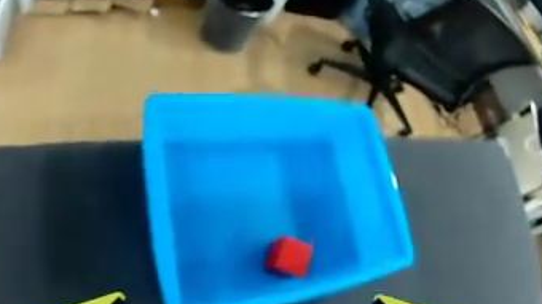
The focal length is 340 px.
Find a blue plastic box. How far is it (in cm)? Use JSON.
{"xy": [246, 169], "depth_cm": 33.2}
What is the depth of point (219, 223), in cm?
30.4
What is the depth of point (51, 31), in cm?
108.1
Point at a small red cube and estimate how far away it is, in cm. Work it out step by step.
Location: (289, 257)
Opposite edges: (268, 251), (310, 261)
Span in pixels = sqrt((310 - 268)**2 + (261 - 251)**2) = 43 px
Physical span ~ 3.9 cm
Depth = focal length * physical span / span in pixels = 340 * 3.9 / 43 = 30.8 cm
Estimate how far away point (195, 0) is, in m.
1.38
